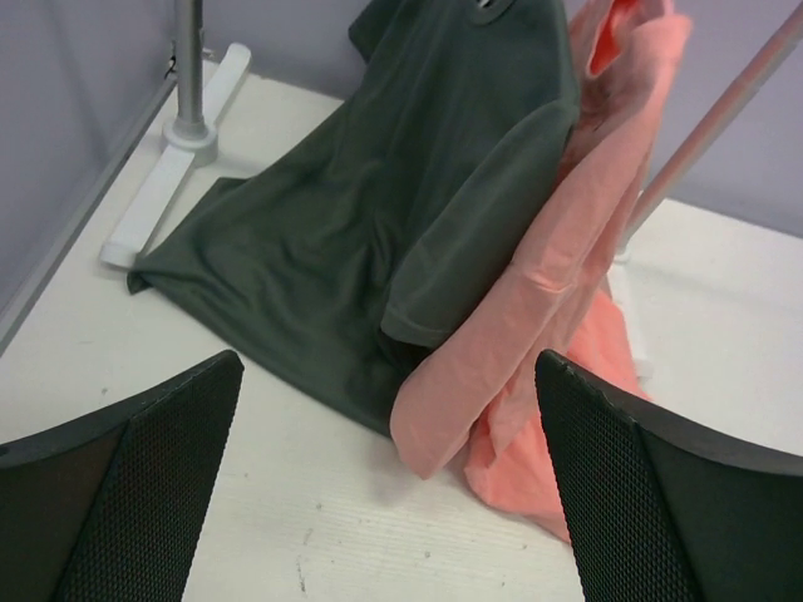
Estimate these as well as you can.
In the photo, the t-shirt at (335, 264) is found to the left of the gripper.
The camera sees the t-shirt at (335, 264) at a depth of 0.507 metres.
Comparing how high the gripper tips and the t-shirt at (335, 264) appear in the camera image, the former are lower.
